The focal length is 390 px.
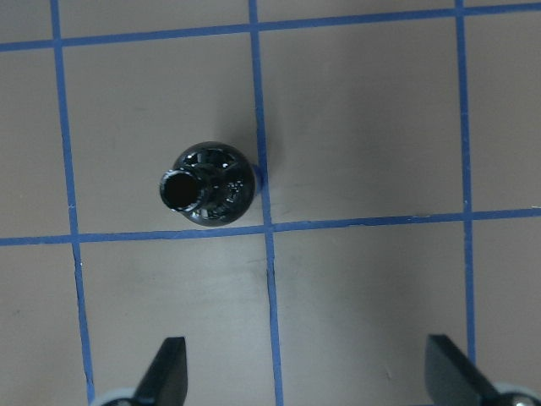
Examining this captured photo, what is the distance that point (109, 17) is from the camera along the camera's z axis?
1.536 feet

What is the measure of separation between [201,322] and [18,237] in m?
0.26

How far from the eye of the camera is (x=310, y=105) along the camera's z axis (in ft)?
1.54

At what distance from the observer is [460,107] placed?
462mm

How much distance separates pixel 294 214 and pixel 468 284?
23.0 cm

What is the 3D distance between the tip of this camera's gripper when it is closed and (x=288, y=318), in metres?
0.34

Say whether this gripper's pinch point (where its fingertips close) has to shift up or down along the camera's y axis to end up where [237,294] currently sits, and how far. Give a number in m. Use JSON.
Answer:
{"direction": "down", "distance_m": 0.057}

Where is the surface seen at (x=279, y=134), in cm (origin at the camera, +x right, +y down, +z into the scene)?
(0.6, -8.2, 47.2)

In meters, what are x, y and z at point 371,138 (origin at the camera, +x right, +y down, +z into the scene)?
(0.117, -0.077, 0.468)

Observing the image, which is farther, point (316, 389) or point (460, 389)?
point (316, 389)

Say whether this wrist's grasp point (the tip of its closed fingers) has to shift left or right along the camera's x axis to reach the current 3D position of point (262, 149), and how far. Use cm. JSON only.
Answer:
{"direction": "left", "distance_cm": 2.6}

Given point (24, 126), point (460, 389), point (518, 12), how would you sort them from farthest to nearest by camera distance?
point (24, 126)
point (518, 12)
point (460, 389)

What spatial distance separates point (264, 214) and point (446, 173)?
22.5 centimetres

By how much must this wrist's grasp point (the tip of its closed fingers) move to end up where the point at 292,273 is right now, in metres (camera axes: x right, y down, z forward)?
(0.010, 0.030, 0.323)

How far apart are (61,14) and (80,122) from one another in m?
0.13

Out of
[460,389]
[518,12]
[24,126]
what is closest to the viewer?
[460,389]

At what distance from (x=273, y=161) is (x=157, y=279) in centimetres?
20.7

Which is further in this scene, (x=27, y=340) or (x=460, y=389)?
(x=27, y=340)

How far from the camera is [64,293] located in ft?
1.63

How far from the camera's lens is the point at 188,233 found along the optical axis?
48.4 cm

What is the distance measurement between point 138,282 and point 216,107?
23.9 cm

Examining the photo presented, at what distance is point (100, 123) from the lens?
1.570ft

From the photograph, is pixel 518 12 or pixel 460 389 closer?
pixel 460 389

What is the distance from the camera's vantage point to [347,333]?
1.597ft

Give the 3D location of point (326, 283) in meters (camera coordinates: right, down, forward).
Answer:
(0.065, 0.101, 0.483)

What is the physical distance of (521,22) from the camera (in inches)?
17.83

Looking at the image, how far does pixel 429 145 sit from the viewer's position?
0.47 m
